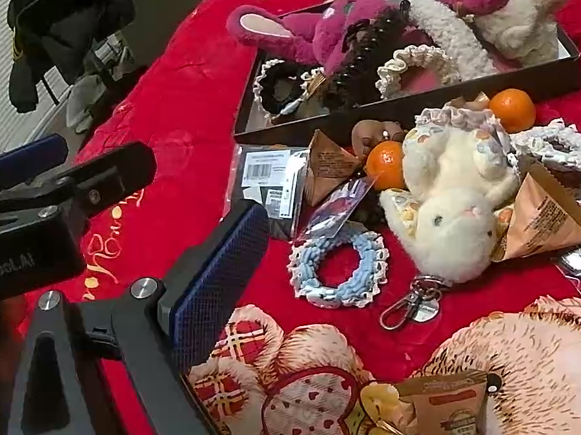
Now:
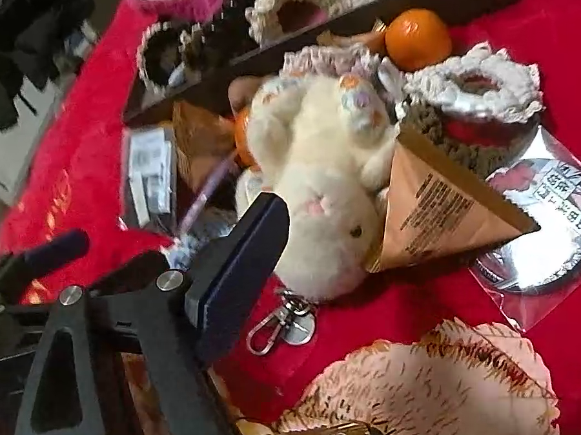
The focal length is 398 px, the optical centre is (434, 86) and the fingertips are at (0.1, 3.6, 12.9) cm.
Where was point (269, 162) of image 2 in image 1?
[421, 185]
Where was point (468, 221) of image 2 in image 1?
[564, 228]
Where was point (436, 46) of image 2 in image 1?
[526, 117]
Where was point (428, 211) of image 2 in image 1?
[544, 218]
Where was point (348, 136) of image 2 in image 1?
[482, 171]
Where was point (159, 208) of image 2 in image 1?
[279, 214]
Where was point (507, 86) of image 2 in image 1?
out of view
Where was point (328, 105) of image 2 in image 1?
[464, 149]
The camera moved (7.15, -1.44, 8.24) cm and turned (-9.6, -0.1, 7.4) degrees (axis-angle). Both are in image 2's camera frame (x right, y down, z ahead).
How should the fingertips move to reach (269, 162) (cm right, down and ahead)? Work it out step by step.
Match in image 1: (421, 185)
Lens distortion: too large to triangulate
Estimated depth ≈ 16.7 cm
Right of the camera ≈ -7.5 cm
Down from the camera ≈ 3.4 cm
From the fingertips = (right, down, depth) − fingertips = (-7.5, 3.4, 16.7) − (0.1, 3.6, 12.9) = (-7.6, -0.2, 3.8) cm
Is that point where the fingertips would close? no
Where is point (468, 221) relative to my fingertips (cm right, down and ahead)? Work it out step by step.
Match in image 1: (564, 228)
Lens distortion: too large to triangulate
Estimated depth ≈ 14.0 cm
Right of the camera ≈ 1.2 cm
Down from the camera ≈ 4.9 cm
From the fingertips = (right, down, depth) − fingertips = (1.2, 4.9, 14.0) − (0.1, 3.6, 12.9) = (1.1, 1.3, 1.1) cm
Is that point where the fingertips would close? maybe
